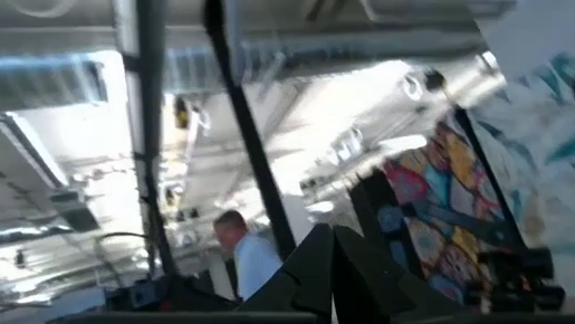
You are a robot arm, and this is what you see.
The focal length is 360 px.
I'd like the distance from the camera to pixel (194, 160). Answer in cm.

366.9 cm

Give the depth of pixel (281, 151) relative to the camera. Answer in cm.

383.6 cm

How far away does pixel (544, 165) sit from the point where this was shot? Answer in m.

2.700 m

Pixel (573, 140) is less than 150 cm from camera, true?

nope

